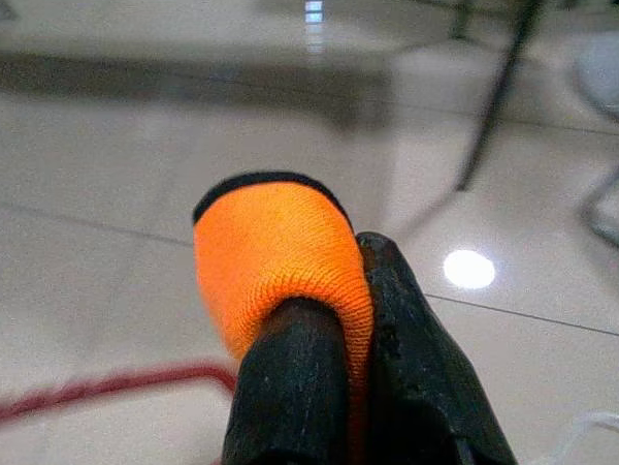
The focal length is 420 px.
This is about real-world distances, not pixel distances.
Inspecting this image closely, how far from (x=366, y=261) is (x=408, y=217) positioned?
0.87 metres

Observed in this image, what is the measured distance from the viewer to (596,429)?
741 millimetres

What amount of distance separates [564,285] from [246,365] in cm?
95.9

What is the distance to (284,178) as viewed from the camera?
0.10m

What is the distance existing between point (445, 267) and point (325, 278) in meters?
0.86

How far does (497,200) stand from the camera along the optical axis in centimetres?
93.0

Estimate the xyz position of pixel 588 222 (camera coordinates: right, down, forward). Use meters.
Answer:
(0.609, -0.021, 0.897)

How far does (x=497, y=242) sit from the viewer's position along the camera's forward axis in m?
0.89

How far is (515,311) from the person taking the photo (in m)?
0.84

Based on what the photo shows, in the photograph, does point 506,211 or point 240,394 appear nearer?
point 240,394

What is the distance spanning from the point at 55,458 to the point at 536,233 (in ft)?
3.53

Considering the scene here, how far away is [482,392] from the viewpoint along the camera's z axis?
62 millimetres

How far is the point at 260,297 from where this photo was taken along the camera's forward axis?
0.234 feet

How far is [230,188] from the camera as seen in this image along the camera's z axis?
0.10 meters

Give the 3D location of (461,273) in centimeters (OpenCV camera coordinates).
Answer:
(32.2, 8.7, 87.2)

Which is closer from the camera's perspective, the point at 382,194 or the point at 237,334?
the point at 237,334

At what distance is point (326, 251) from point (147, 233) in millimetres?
969

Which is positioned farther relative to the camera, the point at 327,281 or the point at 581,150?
the point at 581,150

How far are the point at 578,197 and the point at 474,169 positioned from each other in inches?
10.08

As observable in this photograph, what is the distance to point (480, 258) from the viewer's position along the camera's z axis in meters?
0.88

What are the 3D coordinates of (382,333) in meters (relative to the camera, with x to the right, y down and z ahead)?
(0.011, 0.016, 0.065)
